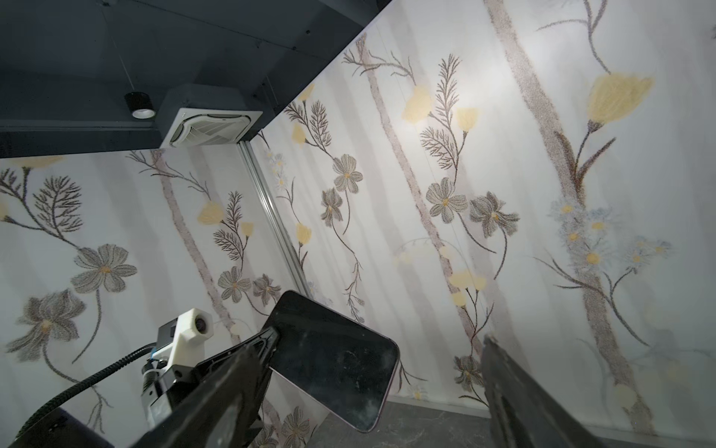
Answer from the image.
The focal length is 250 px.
Prompt: how far is the spot at (441, 388) from the spot at (595, 22) in real life
In mm, please.
Response: The distance is about 844 millimeters.

Prompt: Nearer to camera: the spot at (441, 388), or the spot at (595, 22)?
Response: Closer: the spot at (595, 22)

Prompt: How far does the spot at (152, 299) lie from the point of view of this shot, in mm?
Response: Roughly 637 millimeters from the viewpoint.

Prompt: Kindly provide the distance between the spot at (152, 299) and the spot at (269, 195). In mm, please.
Response: It comes to 436 millimeters.

